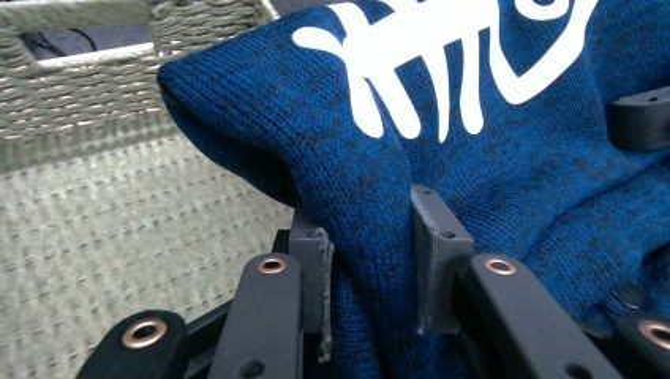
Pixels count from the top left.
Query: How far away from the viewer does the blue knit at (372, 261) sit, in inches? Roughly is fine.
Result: 3 in
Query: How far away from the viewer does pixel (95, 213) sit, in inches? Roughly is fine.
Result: 11 in
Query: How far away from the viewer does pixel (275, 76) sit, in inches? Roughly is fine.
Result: 3 in
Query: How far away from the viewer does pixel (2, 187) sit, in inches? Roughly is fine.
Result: 11 in
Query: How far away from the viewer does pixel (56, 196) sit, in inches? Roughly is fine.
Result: 11 in
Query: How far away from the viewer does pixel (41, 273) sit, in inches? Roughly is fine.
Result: 10 in
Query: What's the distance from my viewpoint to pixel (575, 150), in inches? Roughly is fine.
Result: 5 in
